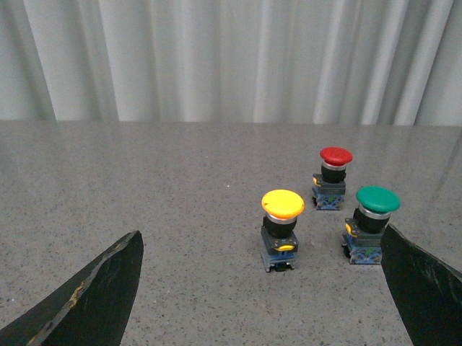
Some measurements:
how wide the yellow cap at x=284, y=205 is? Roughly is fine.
4 cm

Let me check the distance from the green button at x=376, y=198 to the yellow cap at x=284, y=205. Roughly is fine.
9 cm

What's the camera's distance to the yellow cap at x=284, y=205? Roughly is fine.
26 cm

